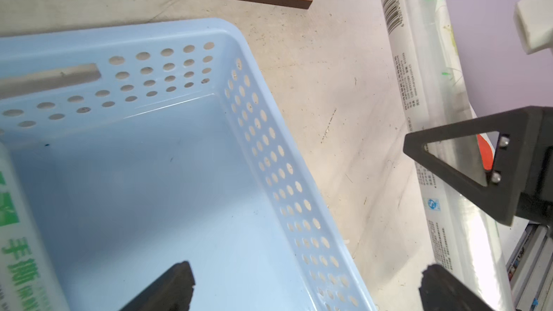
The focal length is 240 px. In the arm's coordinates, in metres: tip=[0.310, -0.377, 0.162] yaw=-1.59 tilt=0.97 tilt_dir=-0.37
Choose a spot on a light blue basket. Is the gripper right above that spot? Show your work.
Light blue basket: pixel (161, 167)
Going straight down, the gripper lands at: (239, 266)
Error right in the picture ≈ -0.075 m
Error up in the picture ≈ 0.074 m
Picture right, in the arm's axes = (cos(yaw), sin(yaw)) = (cos(-1.59), sin(-1.59)) = (-0.019, -1.000)
Picture up, in the arm's axes = (-sin(yaw), cos(yaw)) = (1.000, -0.019)
Move = error right * picture right + error up * picture up = -0.075 * (-0.019, -1.000) + 0.074 * (1.000, -0.019) = (0.075, 0.074) m
Target = tip + move = (0.310, -0.377) + (0.075, 0.074) = (0.385, -0.303) m
Length of the move = sqrt(0.075^2 + 0.074^2) = 0.105 m
Lined up (within 0.02 m)? 0.105 >= 0.02, so no
